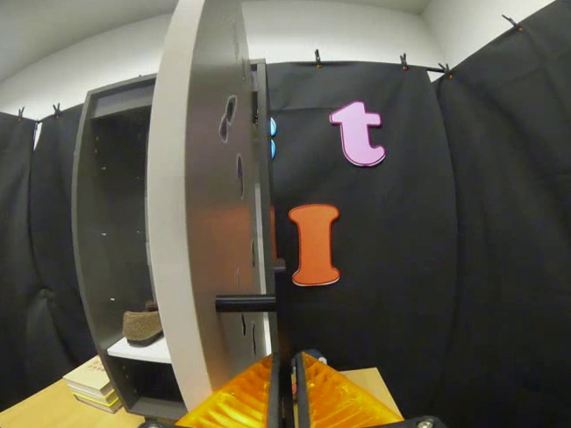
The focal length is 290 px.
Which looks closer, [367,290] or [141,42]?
[367,290]

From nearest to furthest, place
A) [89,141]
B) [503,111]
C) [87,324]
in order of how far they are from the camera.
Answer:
[89,141], [503,111], [87,324]

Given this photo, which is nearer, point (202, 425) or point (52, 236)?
point (202, 425)

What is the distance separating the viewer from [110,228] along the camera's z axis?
55.7 centimetres

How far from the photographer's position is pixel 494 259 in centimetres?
81.0

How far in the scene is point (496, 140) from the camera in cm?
80.4

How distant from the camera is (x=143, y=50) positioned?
1301 mm

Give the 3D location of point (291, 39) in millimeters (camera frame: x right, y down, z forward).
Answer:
(33, -1107, 1299)

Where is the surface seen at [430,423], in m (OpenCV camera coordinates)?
(0.044, 0.070, 0.055)

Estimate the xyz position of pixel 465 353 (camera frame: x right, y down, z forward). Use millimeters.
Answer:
(707, 602, 831)

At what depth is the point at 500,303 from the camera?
755 mm

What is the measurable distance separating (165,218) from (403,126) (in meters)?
1.077

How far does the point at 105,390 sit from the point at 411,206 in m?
1.181

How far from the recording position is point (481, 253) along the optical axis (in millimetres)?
859

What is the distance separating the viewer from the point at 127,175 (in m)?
0.645

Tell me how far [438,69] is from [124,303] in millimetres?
1511

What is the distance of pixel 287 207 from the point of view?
3.206 ft

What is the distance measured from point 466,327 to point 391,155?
804 millimetres

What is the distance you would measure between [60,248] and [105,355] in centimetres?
81.3

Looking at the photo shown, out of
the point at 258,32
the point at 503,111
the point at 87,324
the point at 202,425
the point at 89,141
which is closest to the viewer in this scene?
the point at 202,425

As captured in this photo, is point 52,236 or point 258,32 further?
point 258,32

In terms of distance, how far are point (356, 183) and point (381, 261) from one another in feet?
1.054

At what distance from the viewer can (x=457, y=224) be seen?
94.0 centimetres
